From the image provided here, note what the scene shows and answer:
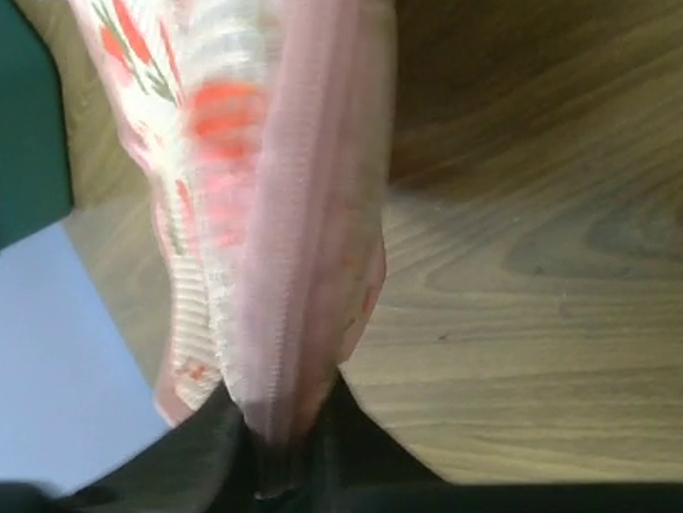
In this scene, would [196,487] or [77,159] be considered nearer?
[196,487]

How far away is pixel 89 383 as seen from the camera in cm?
75.7

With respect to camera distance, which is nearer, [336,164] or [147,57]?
[336,164]

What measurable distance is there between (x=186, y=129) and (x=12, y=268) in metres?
0.70

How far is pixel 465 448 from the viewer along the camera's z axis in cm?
30.0

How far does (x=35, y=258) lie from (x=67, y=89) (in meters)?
0.31

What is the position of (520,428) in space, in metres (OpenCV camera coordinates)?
(0.071, 0.069, 0.263)

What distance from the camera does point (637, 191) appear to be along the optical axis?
18.1cm

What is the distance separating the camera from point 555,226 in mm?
207

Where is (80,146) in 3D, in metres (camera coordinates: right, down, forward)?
(-0.219, -0.092, 0.544)

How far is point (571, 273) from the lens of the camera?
21.0 centimetres

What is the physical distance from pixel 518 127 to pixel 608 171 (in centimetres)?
3.1

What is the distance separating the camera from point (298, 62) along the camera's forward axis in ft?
0.38

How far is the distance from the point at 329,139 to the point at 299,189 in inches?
0.40

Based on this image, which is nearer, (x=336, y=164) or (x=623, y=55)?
(x=336, y=164)

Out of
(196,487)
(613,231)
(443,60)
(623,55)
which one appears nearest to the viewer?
(196,487)

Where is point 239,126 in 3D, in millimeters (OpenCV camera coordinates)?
(-19, -23, 119)

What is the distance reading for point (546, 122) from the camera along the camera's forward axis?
0.636 feet

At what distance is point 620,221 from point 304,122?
0.11 metres

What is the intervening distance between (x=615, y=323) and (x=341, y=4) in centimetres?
14.0

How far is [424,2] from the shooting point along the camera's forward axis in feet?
0.68

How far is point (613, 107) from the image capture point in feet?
0.58

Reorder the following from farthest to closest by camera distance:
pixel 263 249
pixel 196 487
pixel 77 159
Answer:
1. pixel 77 159
2. pixel 263 249
3. pixel 196 487
